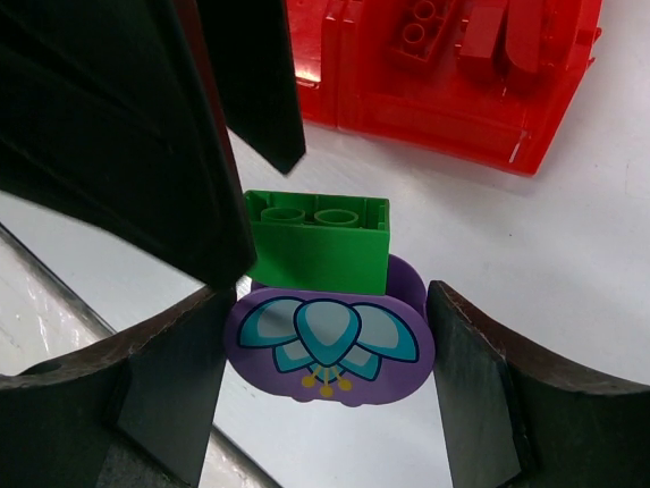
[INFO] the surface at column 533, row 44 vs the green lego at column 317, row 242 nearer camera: The green lego at column 317, row 242
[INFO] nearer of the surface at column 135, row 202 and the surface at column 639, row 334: The surface at column 135, row 202
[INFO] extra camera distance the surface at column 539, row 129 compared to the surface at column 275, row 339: 9cm
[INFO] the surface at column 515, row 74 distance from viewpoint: 25cm
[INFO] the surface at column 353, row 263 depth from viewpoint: 12cm
